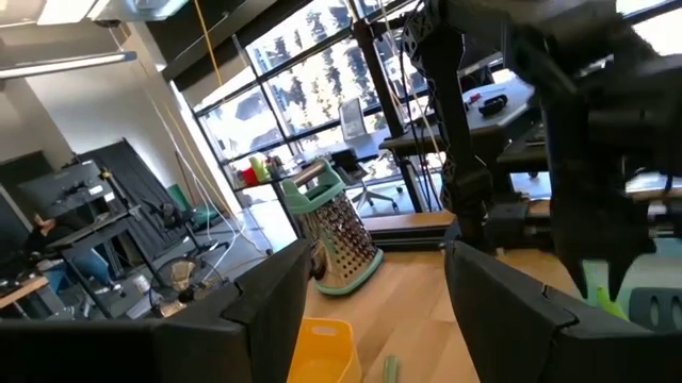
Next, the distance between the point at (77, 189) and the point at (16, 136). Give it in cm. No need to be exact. Around 205 centimeters, point to point.
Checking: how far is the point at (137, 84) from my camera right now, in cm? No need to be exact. It's about 461 centimeters away.
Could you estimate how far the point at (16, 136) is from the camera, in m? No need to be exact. Roughly 3.97 meters from the viewpoint.
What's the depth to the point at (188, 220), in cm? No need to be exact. Maybe 422 centimeters.
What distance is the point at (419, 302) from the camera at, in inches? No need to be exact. That's 23 inches.
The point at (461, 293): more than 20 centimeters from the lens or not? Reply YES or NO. NO
